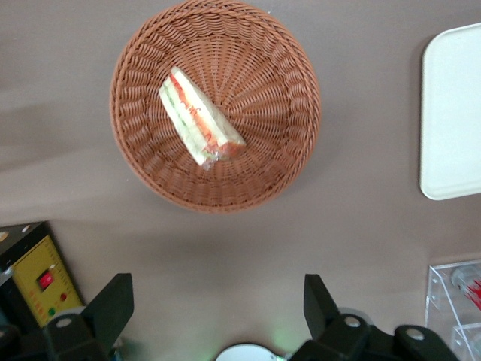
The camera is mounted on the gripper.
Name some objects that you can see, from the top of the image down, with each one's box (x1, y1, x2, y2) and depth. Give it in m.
- brown wicker basket: [110, 0, 321, 213]; 0.414 m
- white plastic tray: [420, 23, 481, 200]; 0.480 m
- wrapped sandwich: [159, 67, 246, 169]; 0.349 m
- yellow and black box: [0, 222, 83, 332]; 0.480 m
- clear acrylic box: [425, 260, 481, 361]; 0.586 m

